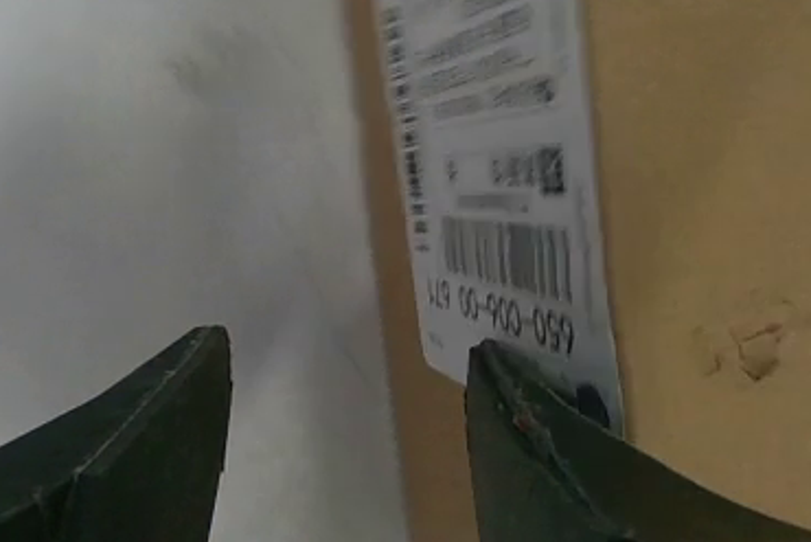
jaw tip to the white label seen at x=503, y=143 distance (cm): 4.7
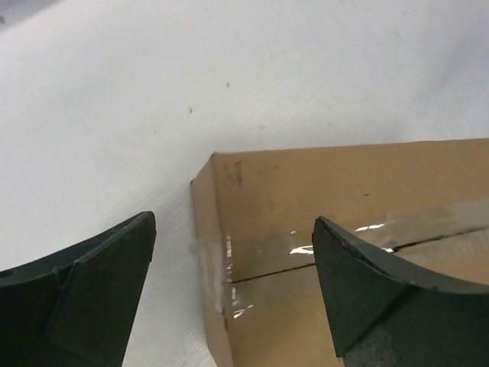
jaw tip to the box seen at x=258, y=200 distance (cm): 4.6
